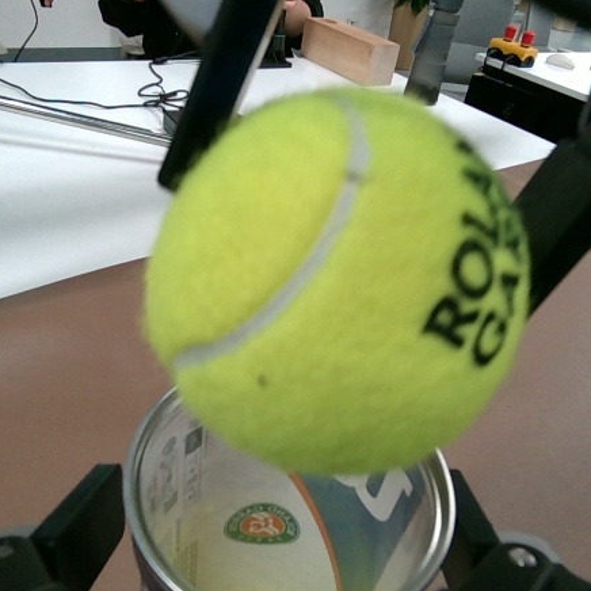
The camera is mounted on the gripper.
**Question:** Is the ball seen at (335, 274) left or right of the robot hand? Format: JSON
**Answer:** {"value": "right"}

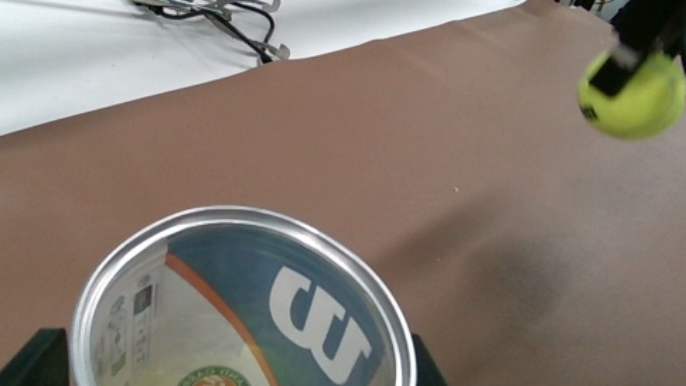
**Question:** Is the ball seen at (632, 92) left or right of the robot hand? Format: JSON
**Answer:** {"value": "right"}

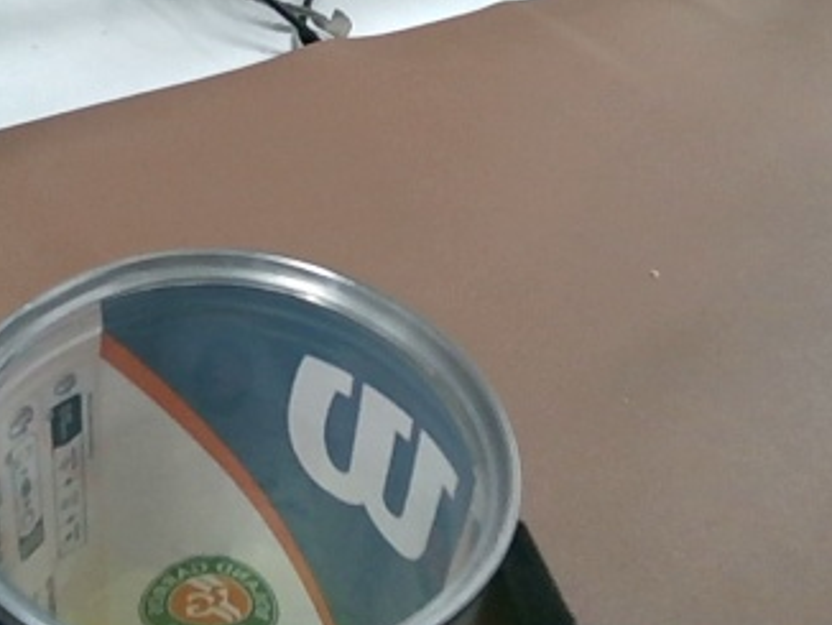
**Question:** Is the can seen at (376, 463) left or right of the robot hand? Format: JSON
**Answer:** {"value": "right"}

